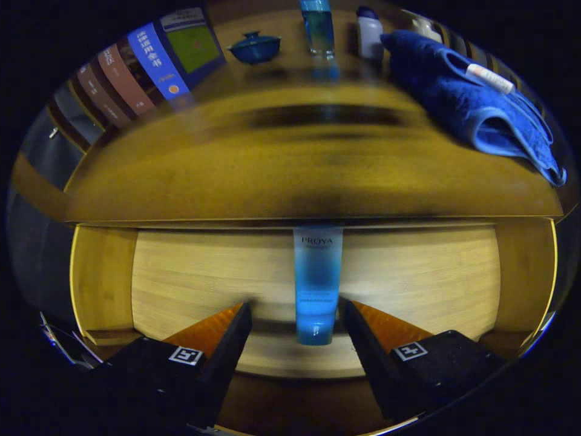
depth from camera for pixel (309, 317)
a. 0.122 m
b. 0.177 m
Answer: a
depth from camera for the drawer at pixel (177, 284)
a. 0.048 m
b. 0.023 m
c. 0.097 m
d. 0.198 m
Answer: d
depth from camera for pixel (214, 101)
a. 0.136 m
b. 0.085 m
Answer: a
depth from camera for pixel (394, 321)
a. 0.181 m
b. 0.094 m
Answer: b
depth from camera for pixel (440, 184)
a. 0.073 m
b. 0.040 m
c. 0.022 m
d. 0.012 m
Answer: a
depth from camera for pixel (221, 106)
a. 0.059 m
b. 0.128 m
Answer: b
